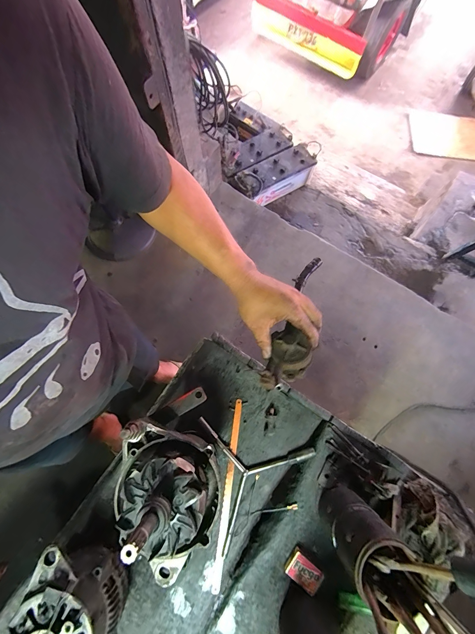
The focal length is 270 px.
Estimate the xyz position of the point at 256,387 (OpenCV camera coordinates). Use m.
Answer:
(0.037, 0.138, 0.538)

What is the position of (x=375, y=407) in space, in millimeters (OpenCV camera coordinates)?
(690, 450, 1359)

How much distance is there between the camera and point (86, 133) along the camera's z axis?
0.751 ft

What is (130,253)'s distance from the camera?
151.3 centimetres

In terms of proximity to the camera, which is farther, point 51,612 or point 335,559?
point 335,559

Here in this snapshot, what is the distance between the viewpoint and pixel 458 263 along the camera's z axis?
181.9 centimetres

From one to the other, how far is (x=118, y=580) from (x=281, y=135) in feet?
6.99

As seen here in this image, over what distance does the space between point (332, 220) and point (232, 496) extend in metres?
1.86

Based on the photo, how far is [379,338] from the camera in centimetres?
149.5

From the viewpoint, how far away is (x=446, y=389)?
1395 millimetres

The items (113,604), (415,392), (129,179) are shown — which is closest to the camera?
(129,179)

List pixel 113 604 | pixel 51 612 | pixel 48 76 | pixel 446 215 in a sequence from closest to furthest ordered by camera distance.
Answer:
pixel 48 76 → pixel 51 612 → pixel 113 604 → pixel 446 215

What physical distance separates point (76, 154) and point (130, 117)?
71 millimetres

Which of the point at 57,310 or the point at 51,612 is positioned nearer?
the point at 57,310

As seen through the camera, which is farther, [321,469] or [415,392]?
[415,392]

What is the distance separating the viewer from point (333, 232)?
6.324 ft

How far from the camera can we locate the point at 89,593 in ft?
1.23

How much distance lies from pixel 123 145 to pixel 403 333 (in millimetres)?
1604

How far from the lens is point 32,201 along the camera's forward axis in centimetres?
20.4

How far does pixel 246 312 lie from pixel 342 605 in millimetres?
493

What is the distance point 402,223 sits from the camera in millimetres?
2186

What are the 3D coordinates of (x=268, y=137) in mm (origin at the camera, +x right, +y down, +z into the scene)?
(207, -1176, 1789)

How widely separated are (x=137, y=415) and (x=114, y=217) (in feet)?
3.44
